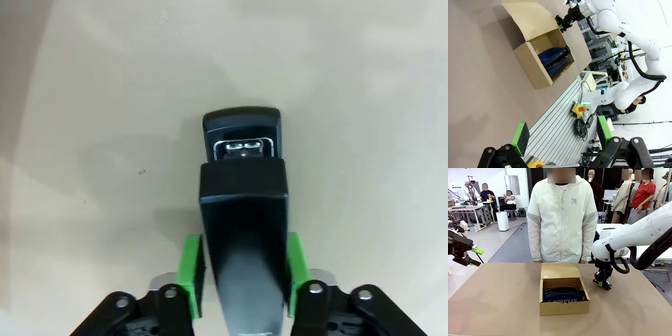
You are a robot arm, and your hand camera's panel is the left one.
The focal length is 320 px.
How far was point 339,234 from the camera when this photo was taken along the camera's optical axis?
0.159m

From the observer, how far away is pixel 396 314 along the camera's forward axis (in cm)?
8.5

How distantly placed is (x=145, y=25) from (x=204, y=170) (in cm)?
6.5

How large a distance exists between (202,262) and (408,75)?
0.120m

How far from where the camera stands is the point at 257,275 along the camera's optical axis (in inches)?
4.36

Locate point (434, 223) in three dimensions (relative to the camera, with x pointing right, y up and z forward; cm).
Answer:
(11.8, -3.2, 15.4)

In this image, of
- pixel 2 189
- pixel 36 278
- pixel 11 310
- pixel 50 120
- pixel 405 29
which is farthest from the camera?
pixel 11 310

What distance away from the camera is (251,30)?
4.59 inches

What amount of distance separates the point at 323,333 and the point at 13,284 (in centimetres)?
22.9

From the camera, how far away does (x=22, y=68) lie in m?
0.127

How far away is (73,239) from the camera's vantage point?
0.566ft

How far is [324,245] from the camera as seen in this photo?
0.163 metres

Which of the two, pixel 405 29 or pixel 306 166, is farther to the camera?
pixel 306 166

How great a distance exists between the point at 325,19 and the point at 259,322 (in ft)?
0.422

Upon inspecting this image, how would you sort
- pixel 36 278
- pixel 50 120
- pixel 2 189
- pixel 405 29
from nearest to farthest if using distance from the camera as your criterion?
1. pixel 405 29
2. pixel 50 120
3. pixel 2 189
4. pixel 36 278

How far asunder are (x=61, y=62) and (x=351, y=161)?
0.138m

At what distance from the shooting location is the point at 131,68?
0.126 m

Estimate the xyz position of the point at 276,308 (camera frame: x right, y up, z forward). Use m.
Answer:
(0.021, -0.058, 0.124)

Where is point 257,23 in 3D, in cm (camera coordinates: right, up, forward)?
(1.3, 5.5, 11.5)

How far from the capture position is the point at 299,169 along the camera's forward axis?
14.3cm

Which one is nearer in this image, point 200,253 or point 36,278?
point 200,253

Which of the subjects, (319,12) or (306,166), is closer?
(319,12)

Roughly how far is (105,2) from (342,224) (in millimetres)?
150
